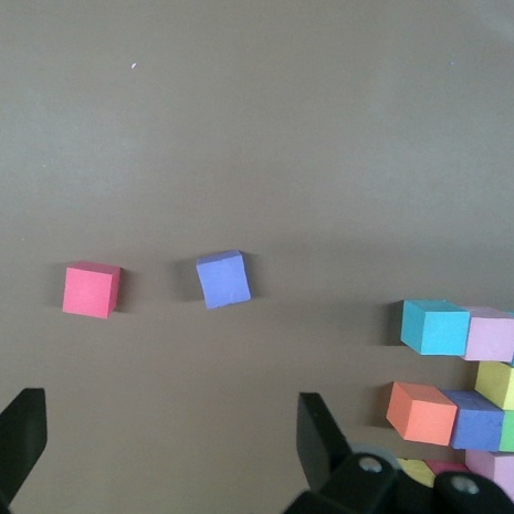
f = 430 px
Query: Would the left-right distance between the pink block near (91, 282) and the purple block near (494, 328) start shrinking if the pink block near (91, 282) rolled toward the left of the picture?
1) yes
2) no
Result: 2
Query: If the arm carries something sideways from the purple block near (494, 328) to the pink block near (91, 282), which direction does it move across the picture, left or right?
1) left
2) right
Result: 1
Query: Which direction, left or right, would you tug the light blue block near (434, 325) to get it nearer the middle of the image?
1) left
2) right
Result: 1
